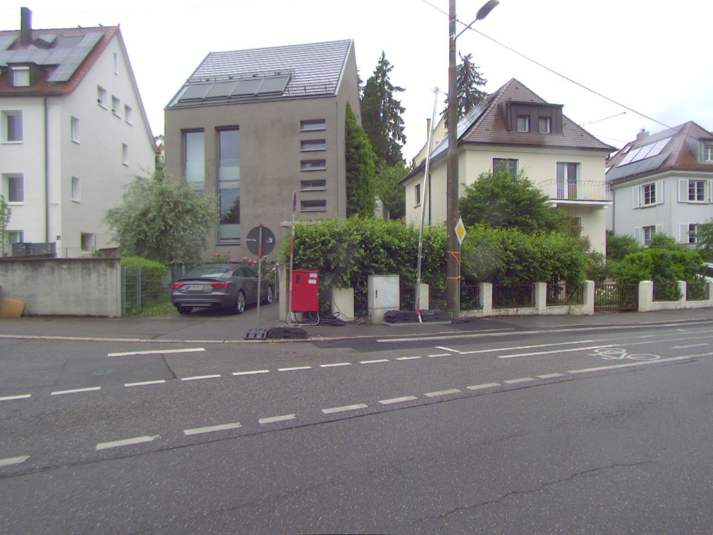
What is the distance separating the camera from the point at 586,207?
25470 millimetres

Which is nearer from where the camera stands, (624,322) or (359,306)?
(359,306)

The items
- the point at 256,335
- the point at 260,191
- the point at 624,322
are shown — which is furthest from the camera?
the point at 260,191

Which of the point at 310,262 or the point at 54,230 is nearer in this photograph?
the point at 310,262

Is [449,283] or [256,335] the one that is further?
[449,283]

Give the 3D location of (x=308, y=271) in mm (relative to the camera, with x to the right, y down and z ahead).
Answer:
(-1175, 93, 10662)

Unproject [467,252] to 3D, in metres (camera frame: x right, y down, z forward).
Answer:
(3.32, -0.43, 13.27)

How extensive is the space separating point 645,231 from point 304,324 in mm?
32764

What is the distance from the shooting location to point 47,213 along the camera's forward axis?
21.5m

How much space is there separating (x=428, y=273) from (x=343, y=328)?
3088mm

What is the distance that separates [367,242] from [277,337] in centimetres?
394

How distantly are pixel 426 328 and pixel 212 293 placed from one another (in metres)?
5.67

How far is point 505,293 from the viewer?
14662 mm

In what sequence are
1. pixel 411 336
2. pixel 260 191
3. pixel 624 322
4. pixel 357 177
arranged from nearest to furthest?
1. pixel 411 336
2. pixel 624 322
3. pixel 260 191
4. pixel 357 177

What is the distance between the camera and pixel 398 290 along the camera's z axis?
40.6 ft

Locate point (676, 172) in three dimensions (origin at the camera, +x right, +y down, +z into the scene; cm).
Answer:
(2283, -650, 3190)

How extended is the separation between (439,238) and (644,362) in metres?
6.63

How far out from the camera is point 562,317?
13308mm

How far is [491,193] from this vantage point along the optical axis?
18.8m

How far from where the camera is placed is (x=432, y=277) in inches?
505

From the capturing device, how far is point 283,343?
8.29 metres

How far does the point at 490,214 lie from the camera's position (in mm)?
18326

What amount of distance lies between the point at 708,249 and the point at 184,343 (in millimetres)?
34683
